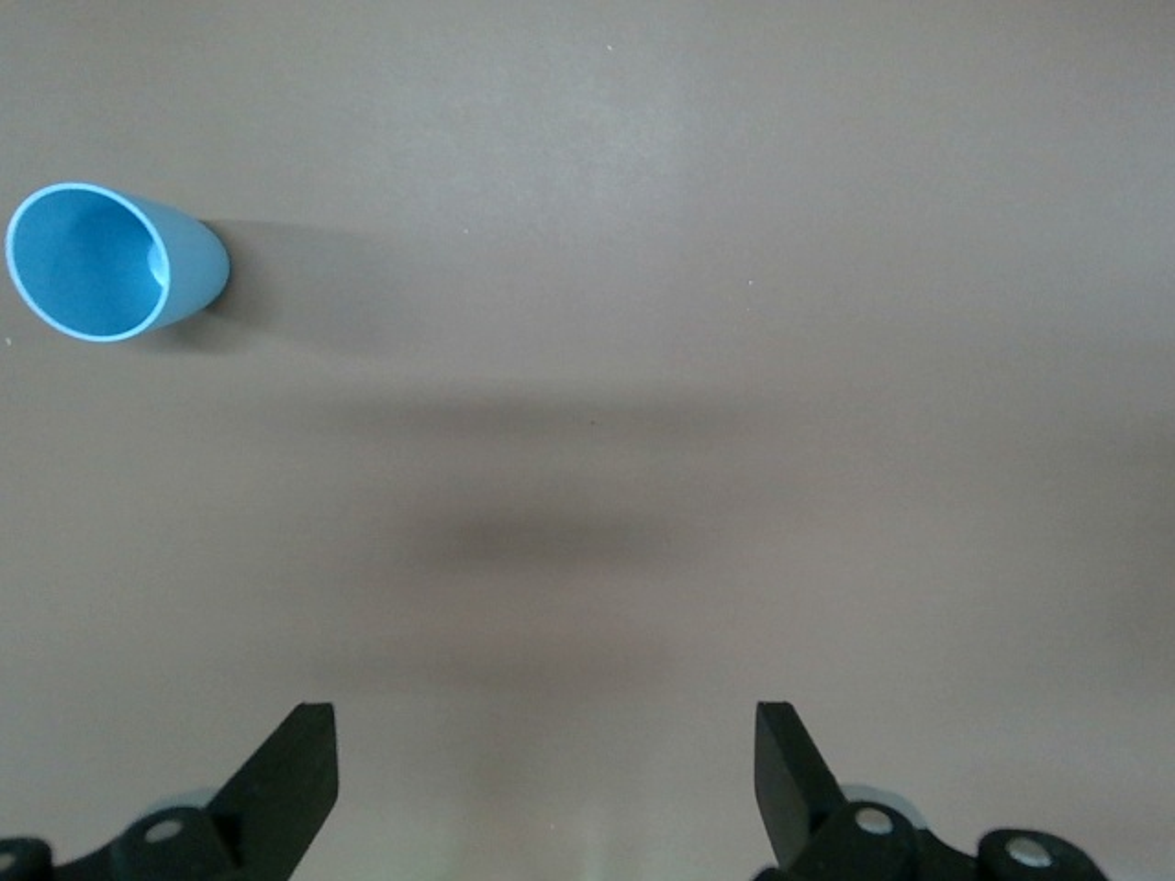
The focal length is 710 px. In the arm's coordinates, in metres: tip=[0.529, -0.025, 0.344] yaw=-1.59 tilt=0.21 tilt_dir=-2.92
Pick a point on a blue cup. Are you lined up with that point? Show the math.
Blue cup: at (112, 265)
Where the gripper would land: (551, 393)
Offset right in the picture ≈ -0.262 m
Offset up in the picture ≈ 0.096 m
Picture right, in the arm's axes = (cos(yaw), sin(yaw)) = (cos(-1.59), sin(-1.59)) = (-0.019, -1.000)
Picture up, in the arm's axes = (-sin(yaw), cos(yaw)) = (1.000, -0.019)
Move = offset right × picture right + offset up × picture up = -0.262 × (-0.019, -1.000) + 0.096 × (1.000, -0.019) = (0.101, 0.260) m
New position = tip + move = (0.529, -0.025) + (0.101, 0.260) = (0.630, 0.235) m
Distance to move = √(0.101² + 0.260²) = 0.279 m
Lined up (within 0.02 m)? 0.279 ≥ 0.02, so no
